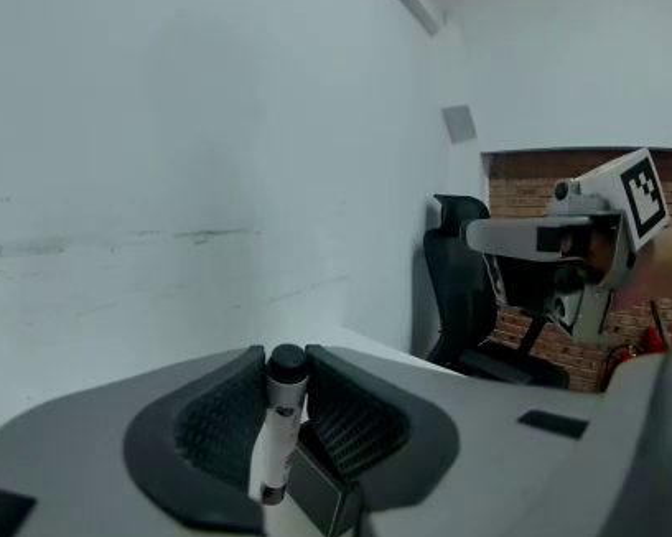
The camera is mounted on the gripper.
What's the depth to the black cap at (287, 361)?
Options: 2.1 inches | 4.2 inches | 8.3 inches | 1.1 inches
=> 4.2 inches
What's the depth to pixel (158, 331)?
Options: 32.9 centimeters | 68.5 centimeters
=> 32.9 centimeters
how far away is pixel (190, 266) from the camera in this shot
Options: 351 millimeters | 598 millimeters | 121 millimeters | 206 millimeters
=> 351 millimeters
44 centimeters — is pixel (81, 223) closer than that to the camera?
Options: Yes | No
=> Yes
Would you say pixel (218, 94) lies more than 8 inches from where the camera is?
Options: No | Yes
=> Yes
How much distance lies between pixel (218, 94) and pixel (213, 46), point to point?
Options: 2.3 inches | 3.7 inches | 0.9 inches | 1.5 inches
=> 3.7 inches
